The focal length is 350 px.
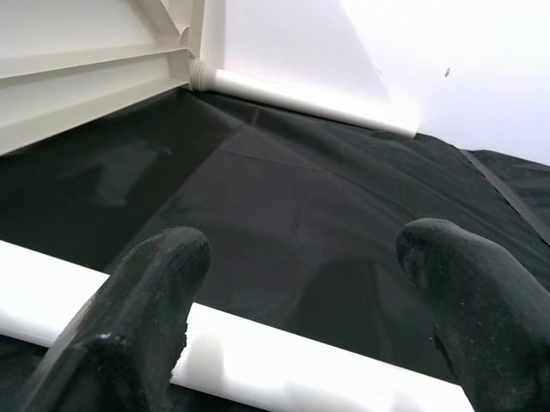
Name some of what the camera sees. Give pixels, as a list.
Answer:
- leg [284, 369]

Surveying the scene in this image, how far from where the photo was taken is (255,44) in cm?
55.8

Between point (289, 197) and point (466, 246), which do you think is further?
point (289, 197)

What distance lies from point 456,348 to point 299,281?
12.4cm

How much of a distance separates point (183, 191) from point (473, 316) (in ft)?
0.766

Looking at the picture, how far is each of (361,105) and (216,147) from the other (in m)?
0.292

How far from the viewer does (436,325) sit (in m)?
0.086

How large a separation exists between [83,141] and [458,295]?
1.069ft

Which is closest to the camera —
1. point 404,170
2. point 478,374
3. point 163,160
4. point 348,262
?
point 478,374

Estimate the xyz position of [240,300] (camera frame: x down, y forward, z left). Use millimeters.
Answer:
(50, 176, 17)

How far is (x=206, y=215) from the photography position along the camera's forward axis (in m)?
0.246

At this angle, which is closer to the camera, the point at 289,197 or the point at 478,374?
the point at 478,374

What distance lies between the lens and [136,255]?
7.6cm

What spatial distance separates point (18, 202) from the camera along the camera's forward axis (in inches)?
8.49

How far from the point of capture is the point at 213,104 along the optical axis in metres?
0.488

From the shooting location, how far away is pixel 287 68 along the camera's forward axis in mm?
560

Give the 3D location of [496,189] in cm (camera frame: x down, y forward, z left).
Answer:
(-1.5, 43.8, -28.1)

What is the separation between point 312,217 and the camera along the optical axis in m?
0.267
